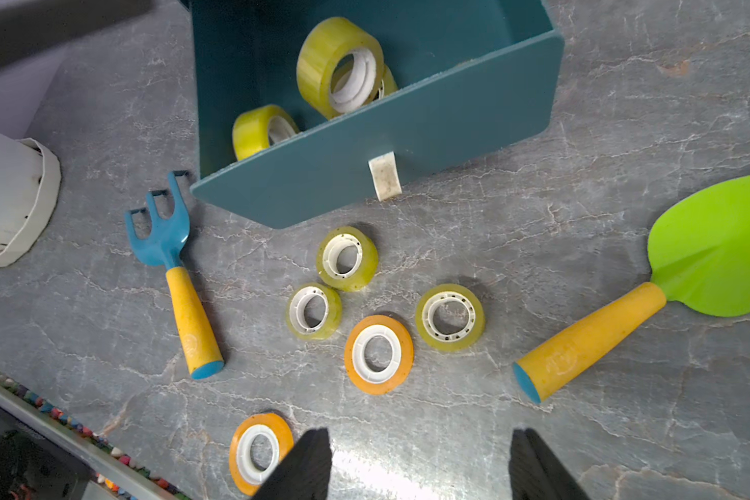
Question: Q: lateral offset of the green trowel at pixel <741, 245> from the end effector's fingertips.
(A) left 201 mm
(B) right 201 mm
Answer: B

Question: Suppose you drive the end effector forward by 70 mm. Would you still come up short of the green trowel at pixel <741, 245>?
(A) No
(B) Yes
Answer: B

